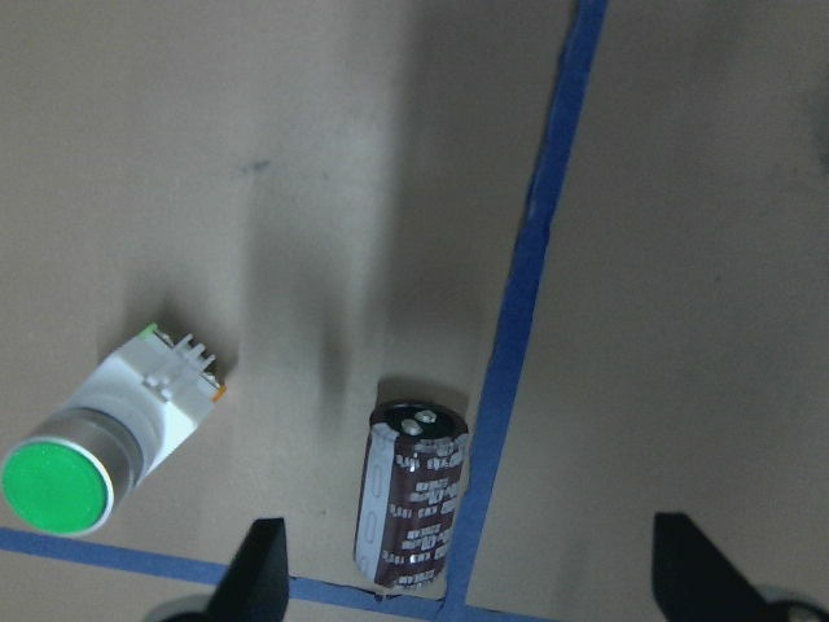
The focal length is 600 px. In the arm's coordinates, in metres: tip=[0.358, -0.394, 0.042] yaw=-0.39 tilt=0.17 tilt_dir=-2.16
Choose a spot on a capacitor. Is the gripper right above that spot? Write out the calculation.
Capacitor: at (416, 447)
Where the gripper would land: (461, 485)
Error right in the image ≈ -0.013 m
Error up in the image ≈ 0.016 m
Image right, in the arm's axes = (cos(yaw), sin(yaw)) = (cos(-0.39), sin(-0.39)) = (0.925, -0.380)
Image up, in the arm's axes = (-sin(yaw), cos(yaw)) = (0.380, 0.925)
Move = error right × image right + error up × image up = -0.013 × (0.925, -0.380) + 0.016 × (0.380, 0.925) = (-0.006, 0.020) m
New position = tip + move = (0.358, -0.394) + (-0.006, 0.020) = (0.352, -0.374) m
Distance to move = √((-0.006)² + 0.020²) = 0.021 m
Lined up (within 0.02 m)? 0.021 ≥ 0.02, so no
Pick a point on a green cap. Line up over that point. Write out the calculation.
Green cap: at (53, 485)
Where the gripper would land: (461, 485)
Error right in the image ≈ -0.097 m
Error up in the image ≈ 0.023 m
Image right, in the arm's axes = (cos(yaw), sin(yaw)) = (cos(-0.39), sin(-0.39)) = (0.925, -0.380)
Image up, in the arm's axes = (-sin(yaw), cos(yaw)) = (0.380, 0.925)
Move = error right × image right + error up × image up = -0.097 × (0.925, -0.380) + 0.023 × (0.380, 0.925) = (-0.081, 0.058) m
New position = tip + move = (0.358, -0.394) + (-0.081, 0.058) = (0.277, -0.336) m
Distance to move = √((-0.081)² + 0.058²) = 0.100 m
Lined up before moving (within 0.02 m)? 0.100 ≥ 0.02, so no
